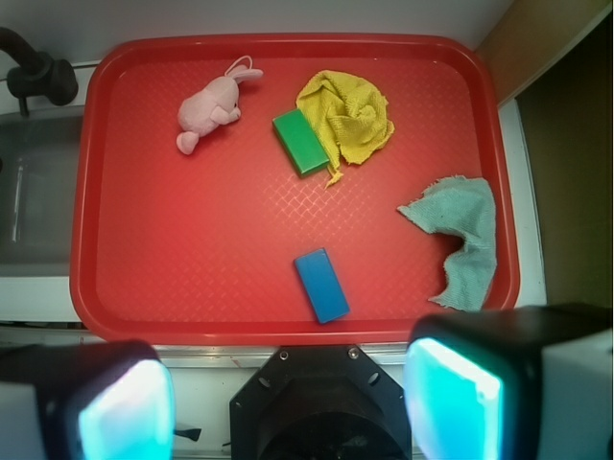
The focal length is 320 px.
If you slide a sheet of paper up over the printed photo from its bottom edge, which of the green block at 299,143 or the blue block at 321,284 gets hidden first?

The blue block

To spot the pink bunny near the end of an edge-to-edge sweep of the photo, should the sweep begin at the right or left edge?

Right

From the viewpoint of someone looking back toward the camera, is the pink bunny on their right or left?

Right

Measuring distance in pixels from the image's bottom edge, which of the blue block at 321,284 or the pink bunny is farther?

The pink bunny

